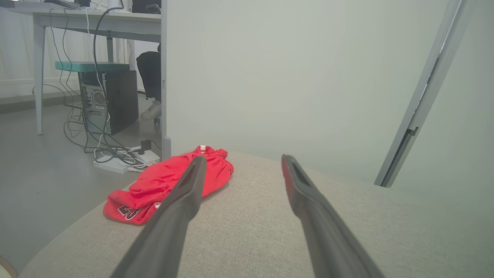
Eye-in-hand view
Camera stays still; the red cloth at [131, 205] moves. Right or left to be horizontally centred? right
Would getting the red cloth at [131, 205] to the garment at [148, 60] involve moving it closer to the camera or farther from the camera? farther
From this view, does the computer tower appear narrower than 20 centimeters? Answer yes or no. No.
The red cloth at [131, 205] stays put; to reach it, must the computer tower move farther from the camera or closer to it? closer
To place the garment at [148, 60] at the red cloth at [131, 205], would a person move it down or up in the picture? down
